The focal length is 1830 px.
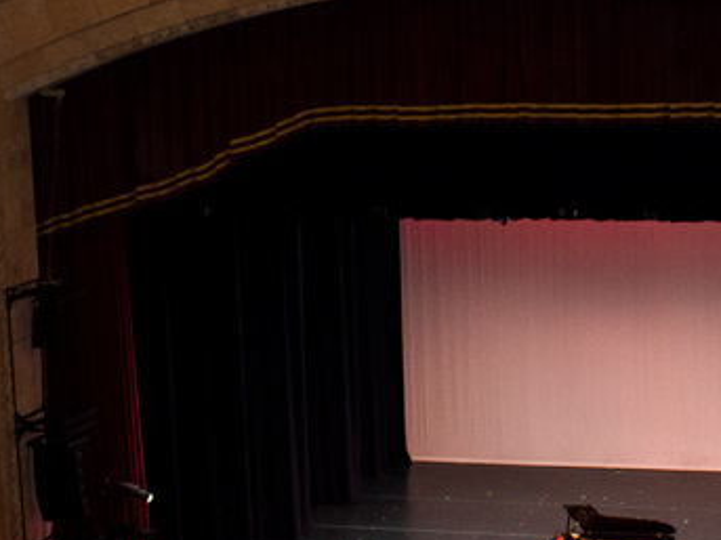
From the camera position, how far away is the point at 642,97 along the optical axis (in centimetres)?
1539

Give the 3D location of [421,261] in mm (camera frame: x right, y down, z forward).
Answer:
(769, -106, 23141)

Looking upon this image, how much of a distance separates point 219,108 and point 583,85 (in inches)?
130

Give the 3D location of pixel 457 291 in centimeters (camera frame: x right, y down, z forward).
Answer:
(121, 26, 2307)

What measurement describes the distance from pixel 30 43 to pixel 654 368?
371 inches

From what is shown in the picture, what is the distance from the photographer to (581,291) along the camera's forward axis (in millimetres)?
22533

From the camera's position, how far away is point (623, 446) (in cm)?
2263

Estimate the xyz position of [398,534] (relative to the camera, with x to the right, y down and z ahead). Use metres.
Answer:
(0.43, 2.97, 20.69)

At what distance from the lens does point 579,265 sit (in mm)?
22423

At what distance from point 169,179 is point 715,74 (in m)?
5.03

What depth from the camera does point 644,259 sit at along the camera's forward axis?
72.6 feet

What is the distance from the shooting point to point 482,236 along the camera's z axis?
22.8 meters

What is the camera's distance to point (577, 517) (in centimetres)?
1840

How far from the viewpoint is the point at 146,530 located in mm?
17595

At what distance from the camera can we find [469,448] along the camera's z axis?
2340 centimetres
